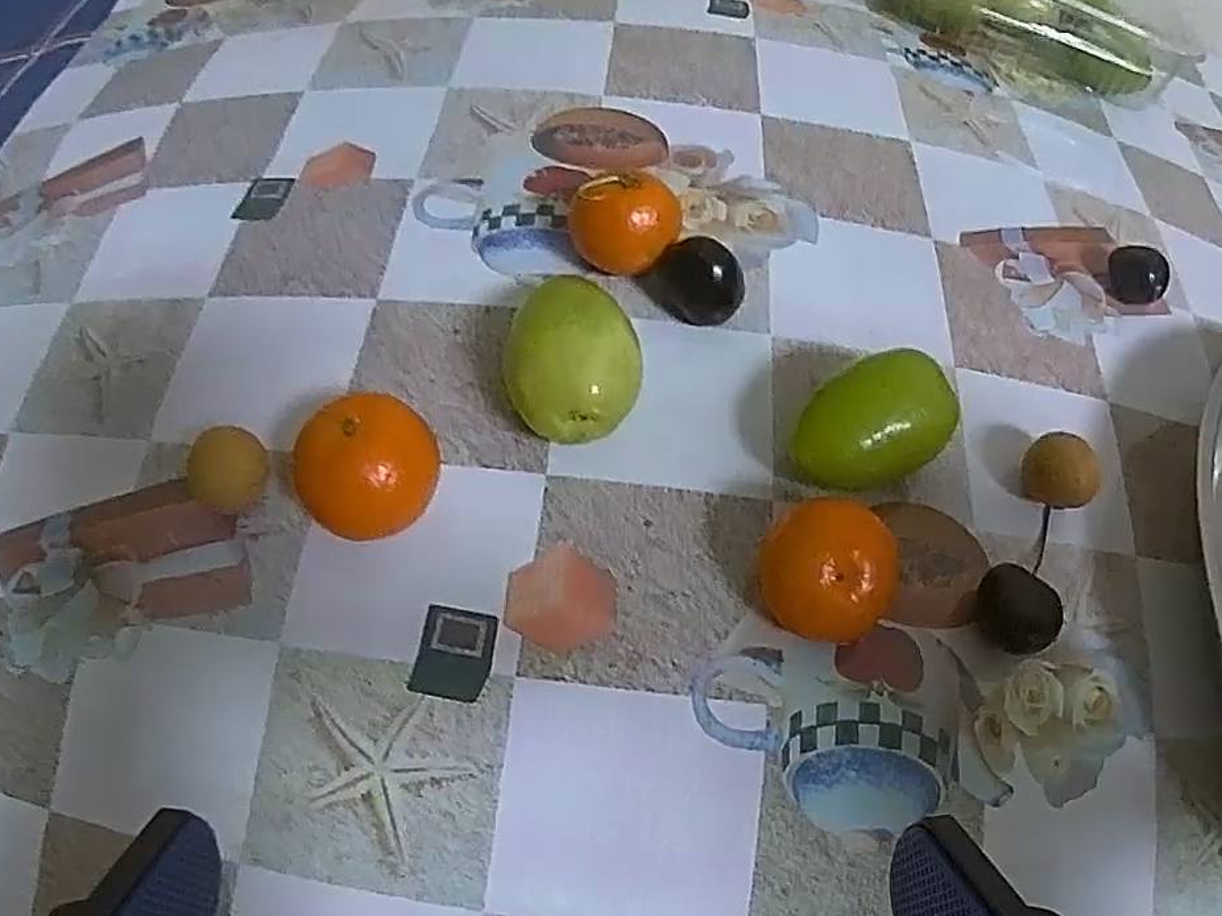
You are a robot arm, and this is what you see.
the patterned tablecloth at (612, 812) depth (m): 0.200
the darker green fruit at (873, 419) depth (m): 0.206
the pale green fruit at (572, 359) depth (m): 0.210
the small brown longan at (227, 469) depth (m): 0.219
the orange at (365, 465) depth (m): 0.203
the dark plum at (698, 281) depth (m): 0.237
